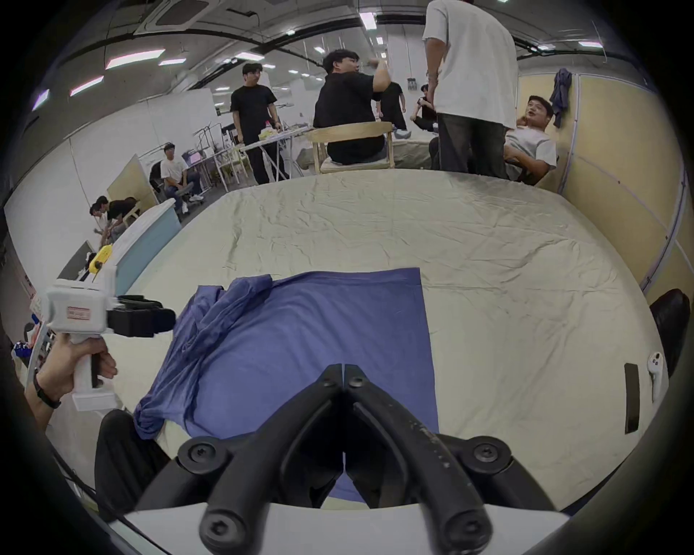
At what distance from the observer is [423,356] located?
272 mm

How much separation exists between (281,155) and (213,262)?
1693 mm

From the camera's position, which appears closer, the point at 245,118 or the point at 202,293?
the point at 202,293

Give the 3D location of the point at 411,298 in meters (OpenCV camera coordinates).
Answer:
(0.114, 0.036, 0.348)

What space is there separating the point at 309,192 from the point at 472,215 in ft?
2.01

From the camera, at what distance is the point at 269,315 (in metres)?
0.36

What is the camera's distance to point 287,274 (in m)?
0.44

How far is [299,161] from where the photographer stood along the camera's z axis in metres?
1.86

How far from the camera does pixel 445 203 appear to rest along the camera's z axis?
581mm

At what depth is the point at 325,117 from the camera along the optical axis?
1.05m

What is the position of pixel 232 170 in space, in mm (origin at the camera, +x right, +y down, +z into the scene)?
(-2311, -2174, 3336)

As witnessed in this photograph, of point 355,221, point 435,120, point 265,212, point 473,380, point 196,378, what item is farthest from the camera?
point 435,120

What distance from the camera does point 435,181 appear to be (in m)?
0.72

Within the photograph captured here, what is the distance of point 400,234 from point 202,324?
1.619ft

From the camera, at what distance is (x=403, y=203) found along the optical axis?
0.60 meters

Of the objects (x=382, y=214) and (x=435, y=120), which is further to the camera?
(x=435, y=120)

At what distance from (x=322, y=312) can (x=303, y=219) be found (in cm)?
36.5

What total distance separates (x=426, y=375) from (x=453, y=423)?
0.260 ft

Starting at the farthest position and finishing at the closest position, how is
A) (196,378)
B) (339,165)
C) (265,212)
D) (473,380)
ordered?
(339,165) → (265,212) → (196,378) → (473,380)

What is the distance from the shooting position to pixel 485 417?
0.619ft

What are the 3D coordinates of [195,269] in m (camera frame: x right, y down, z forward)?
(-0.475, -0.029, 0.526)

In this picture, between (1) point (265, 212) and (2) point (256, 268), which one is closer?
(2) point (256, 268)

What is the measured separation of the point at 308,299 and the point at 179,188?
3.84m
